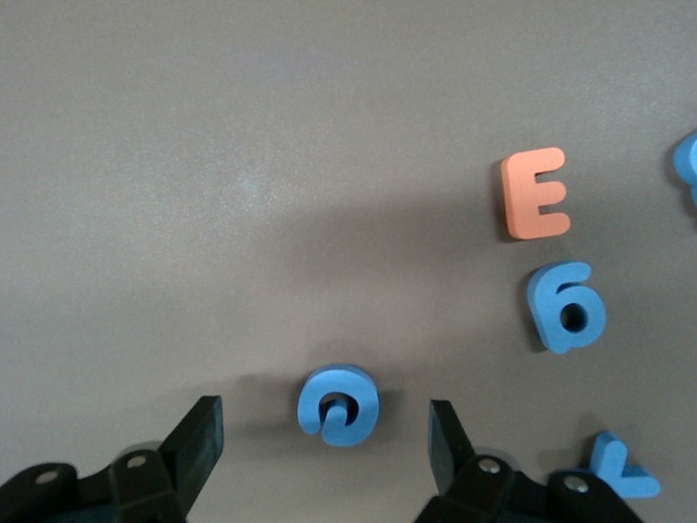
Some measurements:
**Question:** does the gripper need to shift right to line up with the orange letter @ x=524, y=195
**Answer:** yes

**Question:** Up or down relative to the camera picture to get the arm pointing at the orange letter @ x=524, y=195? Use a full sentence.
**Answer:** For pointing at the orange letter @ x=524, y=195, the required shift in the wrist image is up.

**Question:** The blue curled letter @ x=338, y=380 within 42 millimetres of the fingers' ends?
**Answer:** yes

